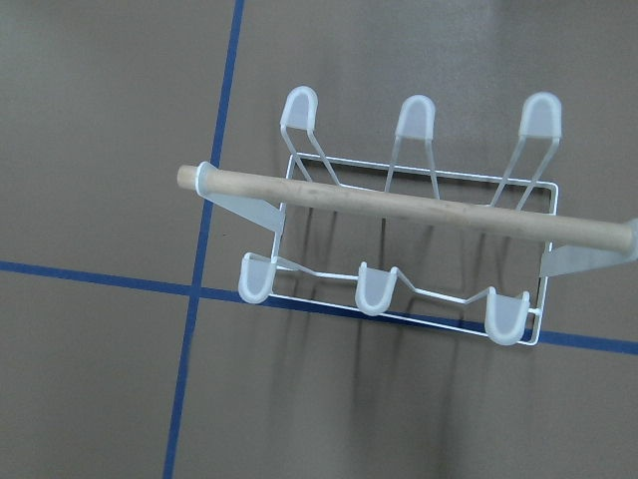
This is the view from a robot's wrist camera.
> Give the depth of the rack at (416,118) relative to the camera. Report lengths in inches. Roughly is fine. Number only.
10
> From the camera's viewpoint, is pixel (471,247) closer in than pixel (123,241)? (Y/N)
Y
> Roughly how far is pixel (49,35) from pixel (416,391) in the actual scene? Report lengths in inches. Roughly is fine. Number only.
21
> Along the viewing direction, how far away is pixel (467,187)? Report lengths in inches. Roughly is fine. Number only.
16
